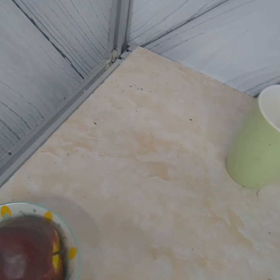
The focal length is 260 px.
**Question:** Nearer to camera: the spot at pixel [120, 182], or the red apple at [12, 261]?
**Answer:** The red apple at [12, 261].

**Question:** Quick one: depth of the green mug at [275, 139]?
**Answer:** 27.4 centimeters.

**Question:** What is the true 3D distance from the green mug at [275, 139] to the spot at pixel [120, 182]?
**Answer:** 16.9 centimeters.

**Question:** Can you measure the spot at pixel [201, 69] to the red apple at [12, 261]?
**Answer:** 43.1 centimeters.

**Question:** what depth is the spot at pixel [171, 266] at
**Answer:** 26.6 centimeters.

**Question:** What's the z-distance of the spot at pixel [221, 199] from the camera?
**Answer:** 32.9 centimeters.

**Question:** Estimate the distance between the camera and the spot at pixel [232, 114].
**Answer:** 43.2 centimeters.

